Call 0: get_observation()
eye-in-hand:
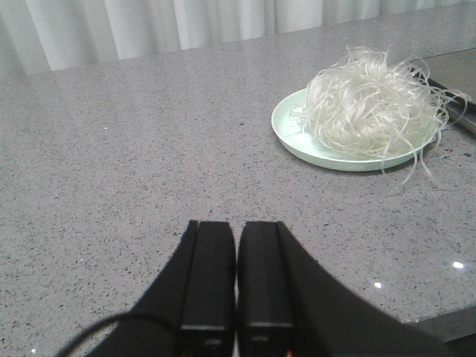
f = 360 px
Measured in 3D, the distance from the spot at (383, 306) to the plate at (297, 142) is 8 inches.
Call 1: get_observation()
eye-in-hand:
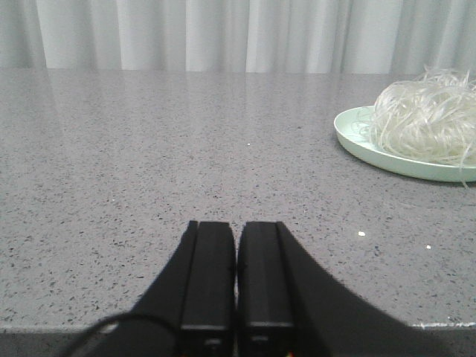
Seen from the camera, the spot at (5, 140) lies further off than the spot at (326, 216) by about 5 inches.
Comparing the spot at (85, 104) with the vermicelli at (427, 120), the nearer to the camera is the vermicelli at (427, 120).
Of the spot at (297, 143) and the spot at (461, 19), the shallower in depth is the spot at (297, 143).
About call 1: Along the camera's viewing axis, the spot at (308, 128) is 18 inches out.
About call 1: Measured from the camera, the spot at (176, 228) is 10 inches away.
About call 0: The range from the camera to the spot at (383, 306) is 10 inches.
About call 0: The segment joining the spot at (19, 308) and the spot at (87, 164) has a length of 8 inches.
